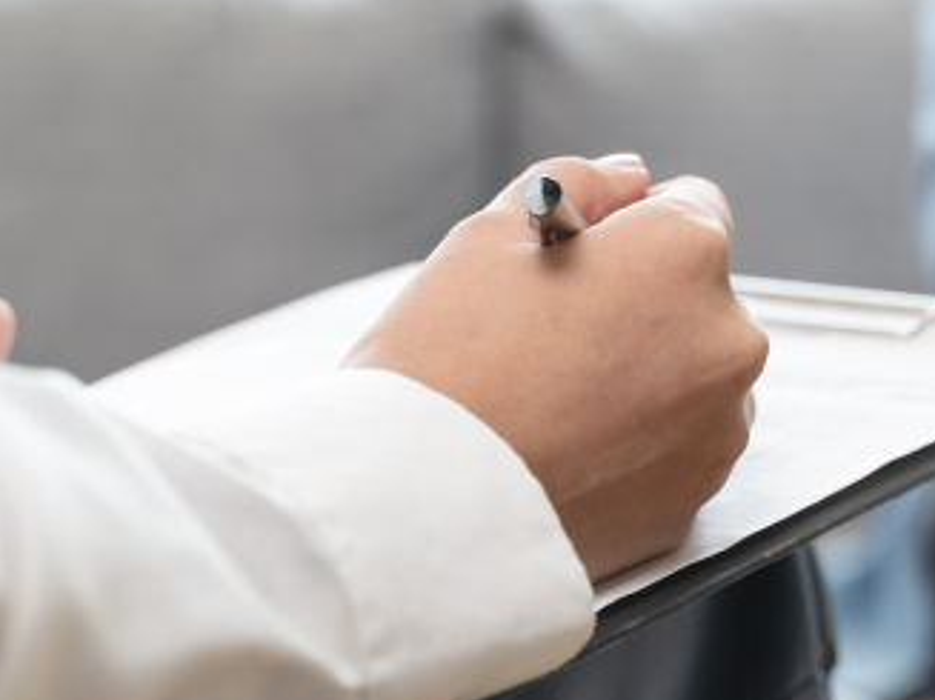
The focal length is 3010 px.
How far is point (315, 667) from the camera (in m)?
0.66
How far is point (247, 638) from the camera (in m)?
0.64
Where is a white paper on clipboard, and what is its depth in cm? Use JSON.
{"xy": [799, 398], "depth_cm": 86.9}
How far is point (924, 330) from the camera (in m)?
0.92
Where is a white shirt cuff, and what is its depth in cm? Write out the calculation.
Location: (416, 538)
Endpoints: (287, 387), (530, 678)
Apparent span = √((530 - 287)² + (678 - 387)²) = 379 px
Actual span ≈ 8.7 cm
Distance from the camera = focal length × actual span / apparent span = 3010 × 8.7 / 379 = 69.1 cm
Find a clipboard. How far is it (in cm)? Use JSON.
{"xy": [810, 530], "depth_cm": 76.6}
